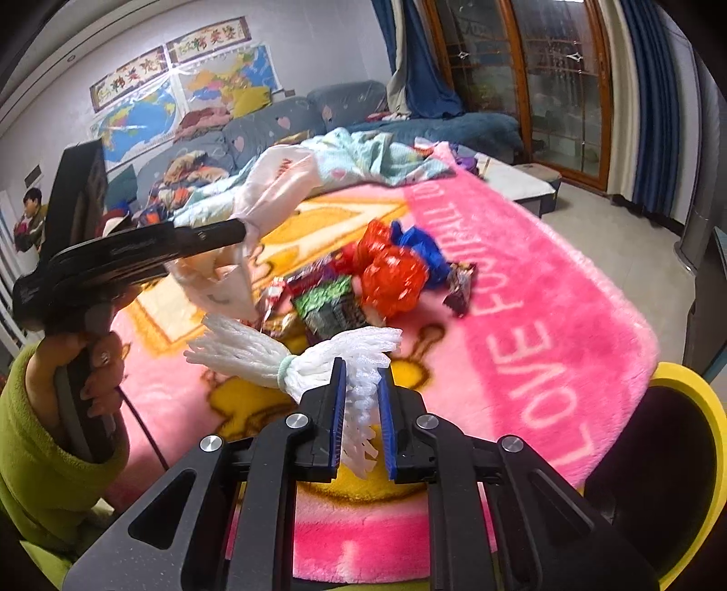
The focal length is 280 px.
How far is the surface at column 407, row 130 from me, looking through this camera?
1704 millimeters
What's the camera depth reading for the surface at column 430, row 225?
367 millimeters
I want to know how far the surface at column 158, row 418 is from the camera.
213 millimeters
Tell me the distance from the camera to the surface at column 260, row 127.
2114 millimeters
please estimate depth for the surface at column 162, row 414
216 millimeters
